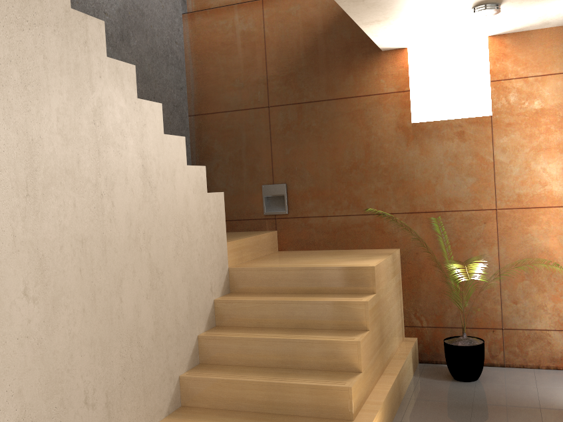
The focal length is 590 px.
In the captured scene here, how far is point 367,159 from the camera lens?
4821 millimetres

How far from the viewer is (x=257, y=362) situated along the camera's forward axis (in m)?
3.61

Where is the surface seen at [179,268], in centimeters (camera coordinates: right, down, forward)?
(-62, 35, 357)

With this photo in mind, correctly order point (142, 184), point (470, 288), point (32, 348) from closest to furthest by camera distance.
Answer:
point (32, 348)
point (142, 184)
point (470, 288)

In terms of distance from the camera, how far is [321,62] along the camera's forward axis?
193 inches

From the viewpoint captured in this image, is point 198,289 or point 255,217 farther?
point 255,217

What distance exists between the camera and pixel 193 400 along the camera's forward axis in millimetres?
3493

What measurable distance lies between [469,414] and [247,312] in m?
1.52

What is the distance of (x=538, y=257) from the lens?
441 centimetres

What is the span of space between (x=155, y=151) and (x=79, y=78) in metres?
0.70

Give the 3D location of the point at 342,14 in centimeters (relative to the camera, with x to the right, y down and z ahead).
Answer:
(50, -162, 483)

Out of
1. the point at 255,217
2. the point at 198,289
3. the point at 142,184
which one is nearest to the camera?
the point at 142,184

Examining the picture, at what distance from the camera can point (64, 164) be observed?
8.75ft

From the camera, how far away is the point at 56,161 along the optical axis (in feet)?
8.60

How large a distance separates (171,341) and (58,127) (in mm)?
1441

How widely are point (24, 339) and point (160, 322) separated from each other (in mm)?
1020

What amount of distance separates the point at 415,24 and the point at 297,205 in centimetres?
179

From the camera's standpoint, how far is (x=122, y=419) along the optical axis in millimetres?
2990

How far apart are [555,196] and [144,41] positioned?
3.39 meters

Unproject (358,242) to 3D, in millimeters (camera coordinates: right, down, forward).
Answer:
(635, 264, 4886)

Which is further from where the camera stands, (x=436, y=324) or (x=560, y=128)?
(x=436, y=324)

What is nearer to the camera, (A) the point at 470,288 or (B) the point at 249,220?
(A) the point at 470,288

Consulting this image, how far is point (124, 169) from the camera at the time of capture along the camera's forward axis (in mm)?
3091
